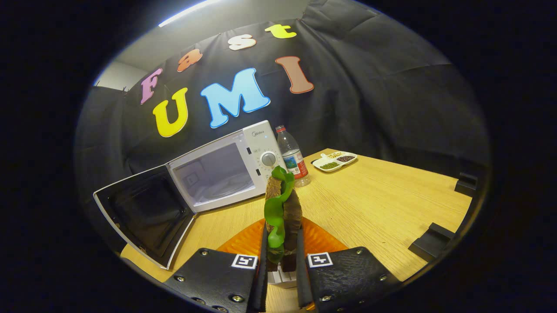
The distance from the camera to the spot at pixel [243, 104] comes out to 0.647 m.
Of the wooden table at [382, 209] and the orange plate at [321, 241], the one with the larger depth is the wooden table.
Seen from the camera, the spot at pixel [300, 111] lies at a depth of 0.704 m.
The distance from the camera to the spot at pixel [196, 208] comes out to 0.431 m.
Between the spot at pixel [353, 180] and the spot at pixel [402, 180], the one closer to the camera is the spot at pixel [402, 180].
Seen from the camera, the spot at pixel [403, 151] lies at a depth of 0.491 m.
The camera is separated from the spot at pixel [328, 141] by 0.766 m.
